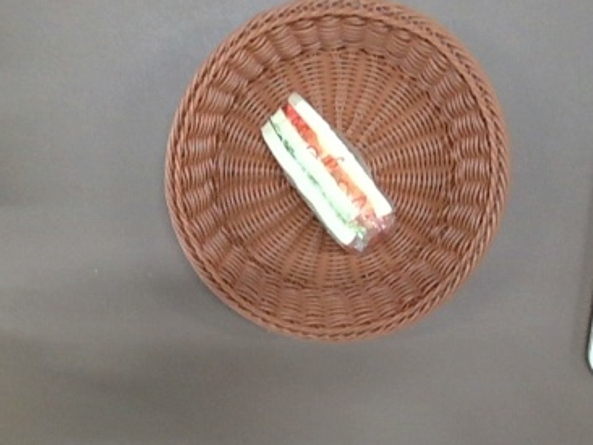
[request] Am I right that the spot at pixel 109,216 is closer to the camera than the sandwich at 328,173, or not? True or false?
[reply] false
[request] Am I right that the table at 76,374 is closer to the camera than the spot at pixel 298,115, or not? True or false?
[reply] false
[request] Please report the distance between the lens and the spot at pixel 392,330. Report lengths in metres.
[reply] Roughly 0.56 metres.
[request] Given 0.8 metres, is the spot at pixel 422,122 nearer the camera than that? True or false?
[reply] true
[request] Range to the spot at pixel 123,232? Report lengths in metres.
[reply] Around 0.60 metres.
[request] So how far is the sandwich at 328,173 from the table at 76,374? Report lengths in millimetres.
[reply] roughly 336 millimetres
